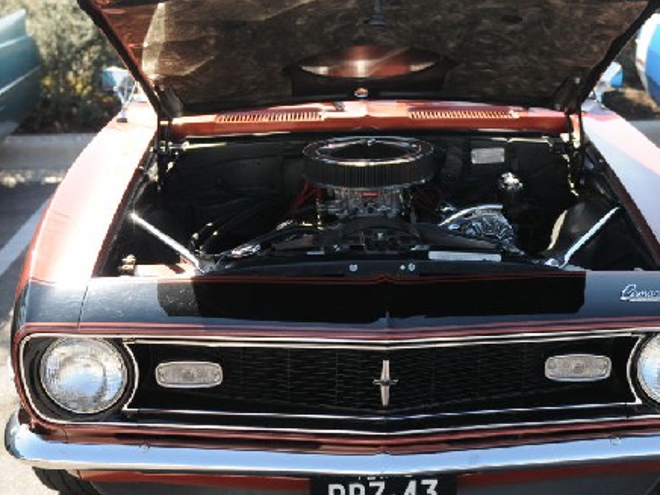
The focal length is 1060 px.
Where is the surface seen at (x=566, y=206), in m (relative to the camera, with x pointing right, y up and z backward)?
(0.81, 0.14, -3.60)

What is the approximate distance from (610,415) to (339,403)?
67 cm

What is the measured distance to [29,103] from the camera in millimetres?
6513

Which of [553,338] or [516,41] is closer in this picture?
[553,338]

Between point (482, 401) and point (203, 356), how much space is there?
0.70 meters

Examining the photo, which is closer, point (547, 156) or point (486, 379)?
point (486, 379)

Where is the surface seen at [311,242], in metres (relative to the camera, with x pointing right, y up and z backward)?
(-0.05, 0.01, -2.98)

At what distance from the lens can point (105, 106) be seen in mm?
7564

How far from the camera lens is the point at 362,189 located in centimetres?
319

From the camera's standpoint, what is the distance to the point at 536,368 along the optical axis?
8.63ft

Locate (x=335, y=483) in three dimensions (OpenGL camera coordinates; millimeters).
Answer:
(13, -563, -2531)

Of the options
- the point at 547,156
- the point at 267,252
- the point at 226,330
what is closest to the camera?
the point at 226,330

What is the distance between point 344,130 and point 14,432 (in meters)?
1.61

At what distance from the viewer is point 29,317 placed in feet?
8.50

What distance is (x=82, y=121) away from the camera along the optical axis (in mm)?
7432

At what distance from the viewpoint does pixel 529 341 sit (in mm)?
2537

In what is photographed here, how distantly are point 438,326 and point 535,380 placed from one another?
32 centimetres

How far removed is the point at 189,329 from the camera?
2.53 metres

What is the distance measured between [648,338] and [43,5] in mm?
6719

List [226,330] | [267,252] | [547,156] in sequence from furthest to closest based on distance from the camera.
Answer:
[547,156], [267,252], [226,330]

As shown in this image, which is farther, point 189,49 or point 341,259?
point 189,49

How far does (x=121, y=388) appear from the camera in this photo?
103 inches

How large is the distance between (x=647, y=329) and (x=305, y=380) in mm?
840
